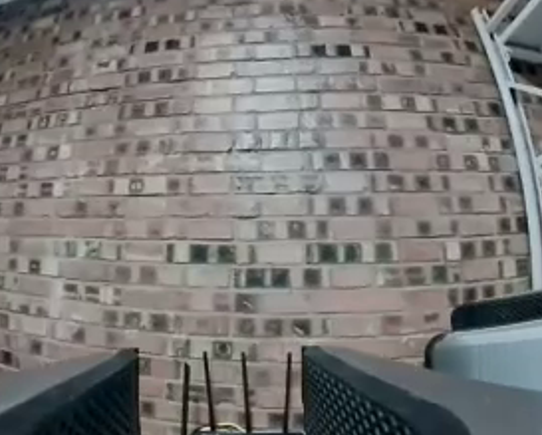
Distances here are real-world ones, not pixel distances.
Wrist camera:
* **Distance (pixel (42, 183), pixel (358, 227)):** 93.5 centimetres.
* **pixel (358, 227) camera range:** 76.6 centimetres.
* **3D dist pixel (14, 153) to pixel (134, 56):** 53.0 centimetres.
* **3D dist pixel (169, 304) to pixel (483, 209):** 89.1 centimetres.
* **sensor-to-pixel (483, 209) distance:** 78.1 centimetres.
* **pixel (134, 56) depth from viewpoint:** 84.0 centimetres.
